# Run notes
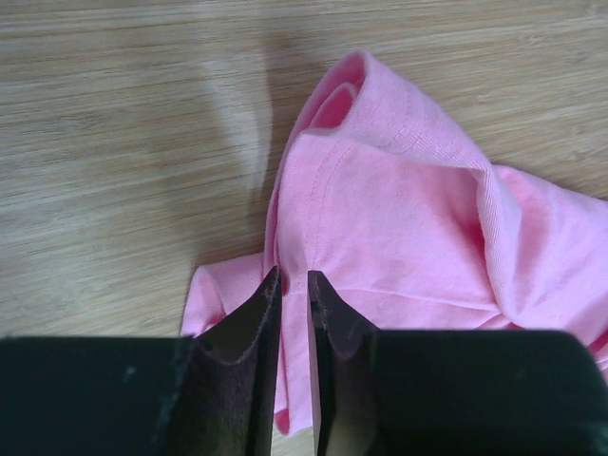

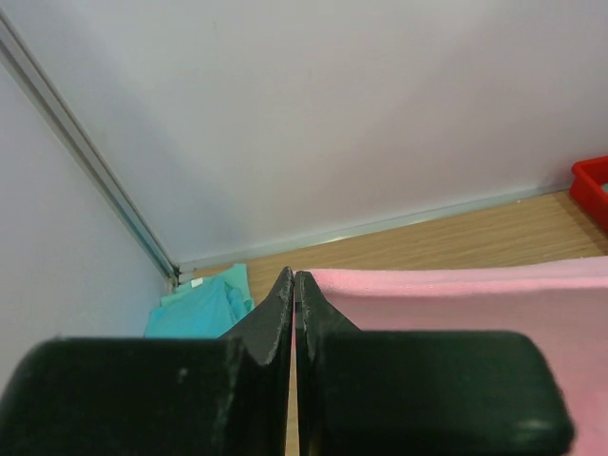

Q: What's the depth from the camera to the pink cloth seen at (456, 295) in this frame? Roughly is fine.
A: About 19 centimeters.
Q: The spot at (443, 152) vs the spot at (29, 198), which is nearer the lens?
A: The spot at (29, 198).
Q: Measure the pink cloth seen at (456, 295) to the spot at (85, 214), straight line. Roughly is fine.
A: About 59 centimeters.
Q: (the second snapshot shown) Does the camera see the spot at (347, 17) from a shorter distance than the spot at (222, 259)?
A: Yes.
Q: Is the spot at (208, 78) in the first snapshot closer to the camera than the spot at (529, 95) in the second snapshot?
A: Yes.
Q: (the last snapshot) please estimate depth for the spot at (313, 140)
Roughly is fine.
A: About 68 centimeters.
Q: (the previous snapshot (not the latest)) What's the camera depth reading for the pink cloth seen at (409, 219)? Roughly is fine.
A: About 18 centimeters.
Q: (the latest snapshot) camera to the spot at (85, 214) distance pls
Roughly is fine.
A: About 60 centimeters.
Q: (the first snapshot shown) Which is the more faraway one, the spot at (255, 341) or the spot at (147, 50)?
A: The spot at (147, 50).
